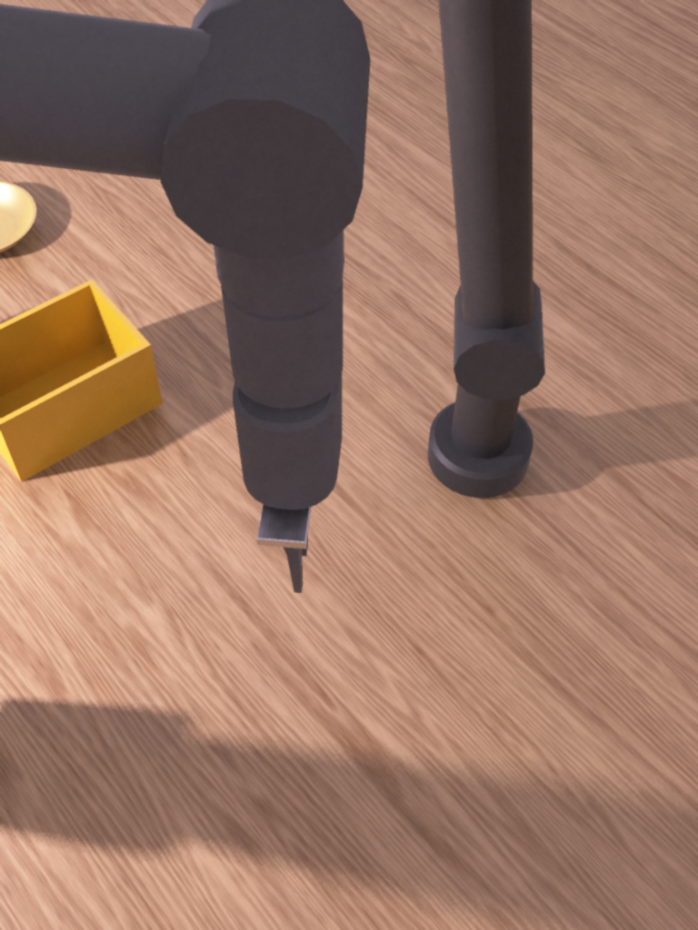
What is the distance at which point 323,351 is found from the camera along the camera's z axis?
429mm

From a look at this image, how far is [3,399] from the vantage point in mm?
1001

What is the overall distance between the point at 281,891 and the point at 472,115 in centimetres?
52.3

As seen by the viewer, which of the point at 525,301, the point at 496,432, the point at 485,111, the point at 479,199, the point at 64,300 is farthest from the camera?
the point at 64,300

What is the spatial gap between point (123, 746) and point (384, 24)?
96.0 cm

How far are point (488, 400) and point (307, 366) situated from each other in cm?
45.1

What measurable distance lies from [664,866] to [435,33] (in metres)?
1.012

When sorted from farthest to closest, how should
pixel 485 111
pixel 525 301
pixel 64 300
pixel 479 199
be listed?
pixel 64 300, pixel 525 301, pixel 479 199, pixel 485 111

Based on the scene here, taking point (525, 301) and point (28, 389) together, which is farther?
point (28, 389)

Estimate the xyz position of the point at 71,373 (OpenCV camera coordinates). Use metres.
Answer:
(-0.258, -0.085, 1.020)

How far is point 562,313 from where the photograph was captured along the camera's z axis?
3.520ft

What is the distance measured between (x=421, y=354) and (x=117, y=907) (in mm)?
551

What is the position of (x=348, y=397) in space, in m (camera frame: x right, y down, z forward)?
(0.000, -0.062, 1.009)

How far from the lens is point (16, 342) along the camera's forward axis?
971 mm

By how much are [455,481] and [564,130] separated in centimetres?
52.5

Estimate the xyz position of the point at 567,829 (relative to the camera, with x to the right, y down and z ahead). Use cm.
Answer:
(15.5, 25.8, 77.6)

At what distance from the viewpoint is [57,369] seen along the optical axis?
1.023 meters

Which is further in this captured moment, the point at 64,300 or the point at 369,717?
the point at 64,300

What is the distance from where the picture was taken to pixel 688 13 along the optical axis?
1382 millimetres

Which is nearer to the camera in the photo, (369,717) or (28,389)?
(369,717)

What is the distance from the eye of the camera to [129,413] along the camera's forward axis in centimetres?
98.2

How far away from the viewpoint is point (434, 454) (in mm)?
932

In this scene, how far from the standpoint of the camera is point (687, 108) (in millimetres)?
1267
